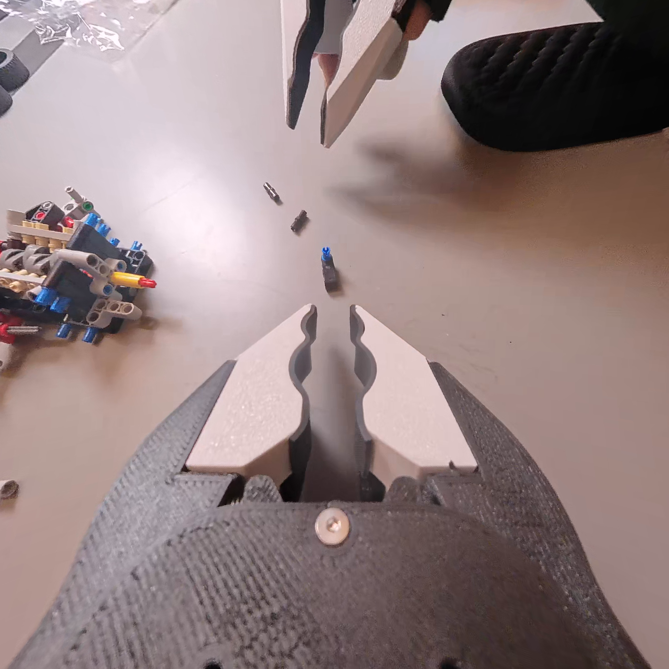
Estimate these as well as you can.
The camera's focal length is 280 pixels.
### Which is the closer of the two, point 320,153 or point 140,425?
Point 140,425

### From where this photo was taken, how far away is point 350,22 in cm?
14.2 centimeters

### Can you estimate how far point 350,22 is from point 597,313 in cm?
20.8 centimeters

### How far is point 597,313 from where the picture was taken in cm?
16.6 centimeters

